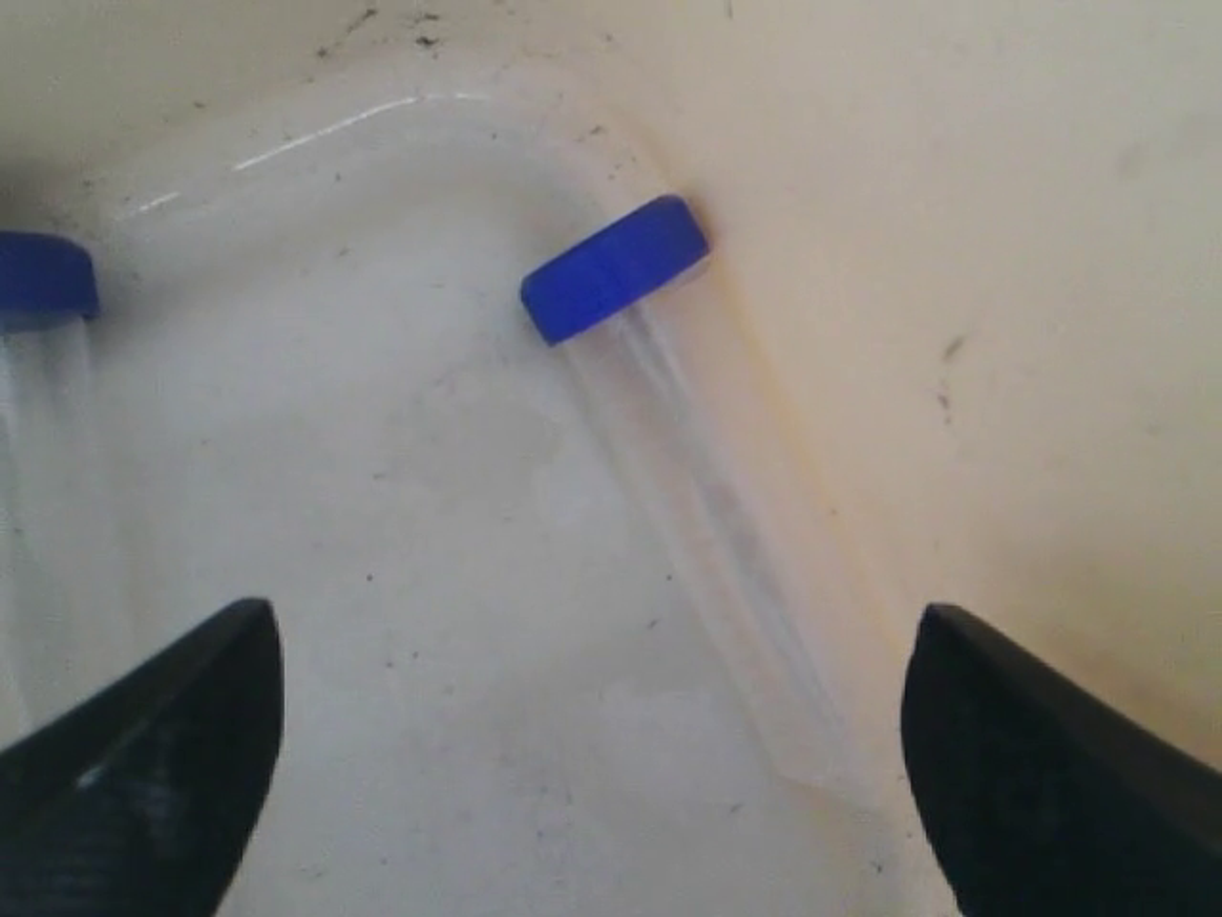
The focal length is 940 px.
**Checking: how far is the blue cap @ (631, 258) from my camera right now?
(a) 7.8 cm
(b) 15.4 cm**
b

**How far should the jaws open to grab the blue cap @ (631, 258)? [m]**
0.013 m.

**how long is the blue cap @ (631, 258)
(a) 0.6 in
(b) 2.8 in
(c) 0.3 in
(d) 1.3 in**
d

